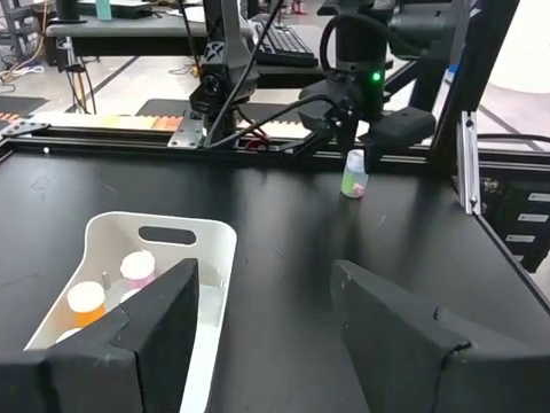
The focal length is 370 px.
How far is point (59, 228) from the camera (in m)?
0.46
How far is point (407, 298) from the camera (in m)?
0.08
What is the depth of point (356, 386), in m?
0.30
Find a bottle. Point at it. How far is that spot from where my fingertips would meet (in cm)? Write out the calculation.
Where the fingertips would meet: at (268, 275), depth ≈ 11.0 cm
Bottle: at (354, 178), depth ≈ 51.5 cm
Ahead = object depth − fingertip depth = 51.5 − 11.0 = 40.5 cm
Right of the fingertips ≈ 15.8 cm
Down from the fingertips ≈ -6.3 cm
Distance = √(ahead² + right² + down²) = √(40.5² + 15.8² + (-6.3)²) = 43.9 cm
